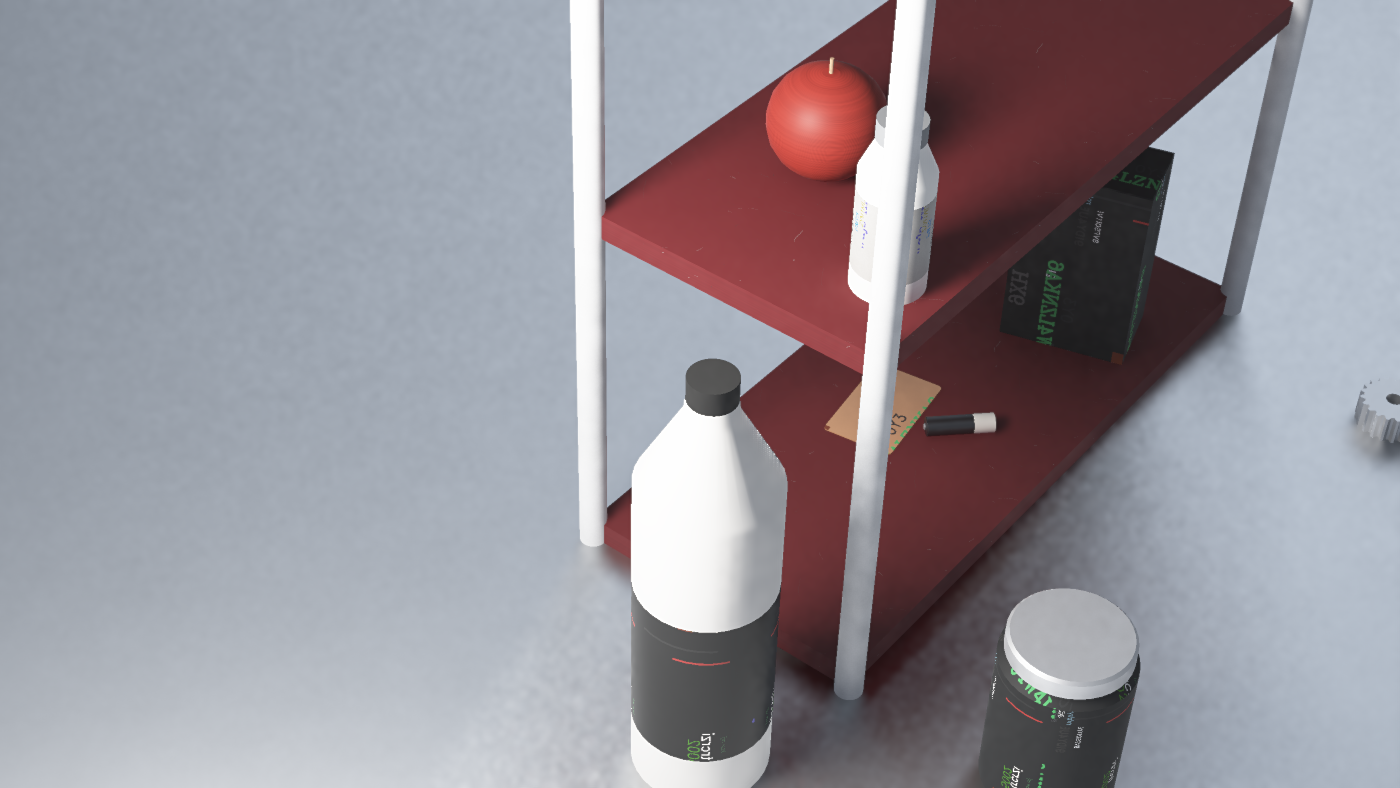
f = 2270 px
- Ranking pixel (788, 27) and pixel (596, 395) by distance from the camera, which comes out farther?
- Pixel (788, 27)
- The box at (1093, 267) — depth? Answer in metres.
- 1.65 m
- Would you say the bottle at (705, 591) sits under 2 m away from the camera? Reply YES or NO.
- YES
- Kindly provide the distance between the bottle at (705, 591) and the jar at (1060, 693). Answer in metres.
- 0.22 m
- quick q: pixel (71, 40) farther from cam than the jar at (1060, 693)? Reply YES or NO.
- YES
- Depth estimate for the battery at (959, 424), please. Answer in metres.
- 1.62 m
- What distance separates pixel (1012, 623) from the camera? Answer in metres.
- 1.34 m
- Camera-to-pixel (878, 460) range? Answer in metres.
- 1.32 m
